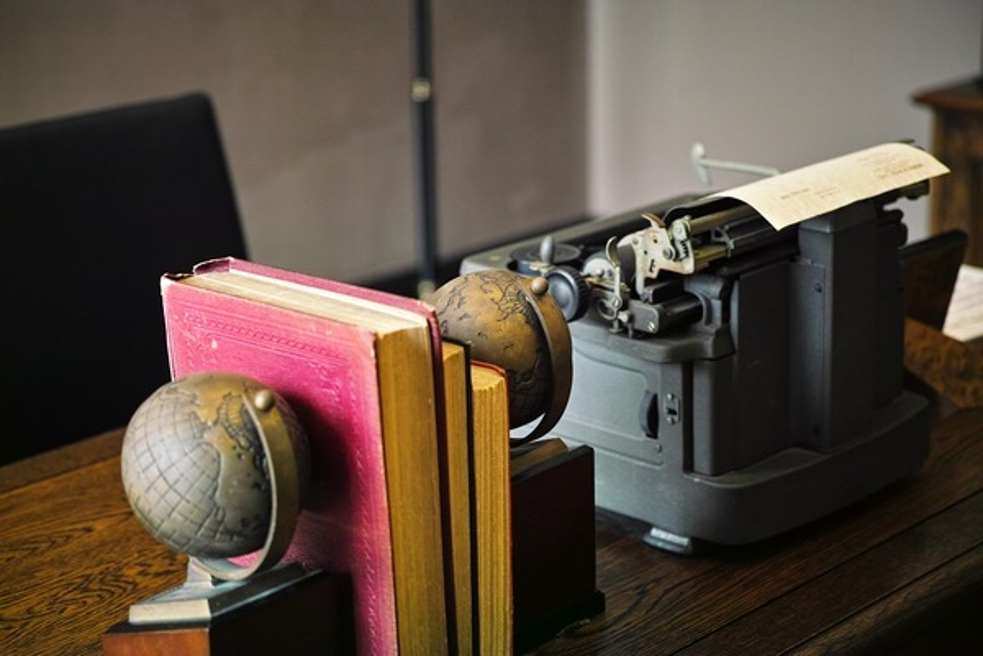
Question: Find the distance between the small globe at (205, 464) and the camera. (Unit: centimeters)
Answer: Somewhere near 105.7 centimeters.

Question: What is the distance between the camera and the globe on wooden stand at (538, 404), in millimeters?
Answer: Maybe 1196 millimeters.

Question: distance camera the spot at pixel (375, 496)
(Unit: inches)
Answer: Looks like 43.2 inches.

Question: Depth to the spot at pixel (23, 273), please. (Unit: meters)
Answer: The spot at pixel (23, 273) sits about 1.662 meters away.

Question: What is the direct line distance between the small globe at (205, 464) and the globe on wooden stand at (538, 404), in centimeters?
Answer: My estimate is 21.0 centimeters.

